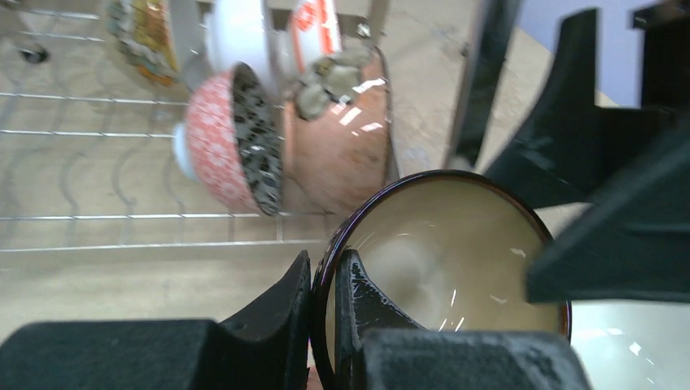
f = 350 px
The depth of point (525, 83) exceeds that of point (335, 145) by 29.3 centimetres.
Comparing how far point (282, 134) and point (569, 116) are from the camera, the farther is point (282, 134).
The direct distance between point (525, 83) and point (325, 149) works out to 42.1 centimetres.
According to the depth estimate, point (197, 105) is 22.5 centimetres from the camera.
